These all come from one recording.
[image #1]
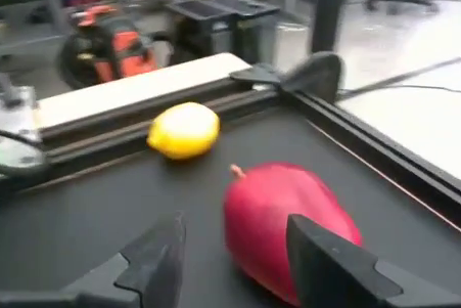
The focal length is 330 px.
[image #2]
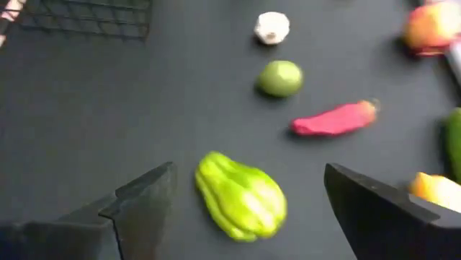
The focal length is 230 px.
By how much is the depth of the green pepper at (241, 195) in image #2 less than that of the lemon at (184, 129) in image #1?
3.6 inches.
